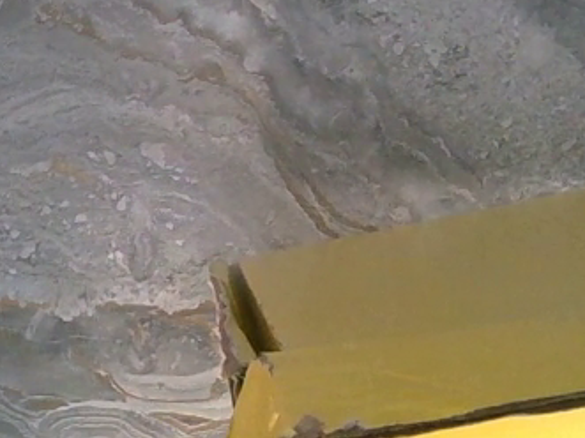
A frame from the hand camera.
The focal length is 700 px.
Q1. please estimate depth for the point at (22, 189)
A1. 239 mm.

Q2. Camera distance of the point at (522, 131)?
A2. 250 mm.

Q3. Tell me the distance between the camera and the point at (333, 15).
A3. 243 mm.

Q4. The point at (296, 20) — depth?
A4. 242 mm.

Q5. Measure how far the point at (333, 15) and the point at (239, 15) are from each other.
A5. 33 mm.

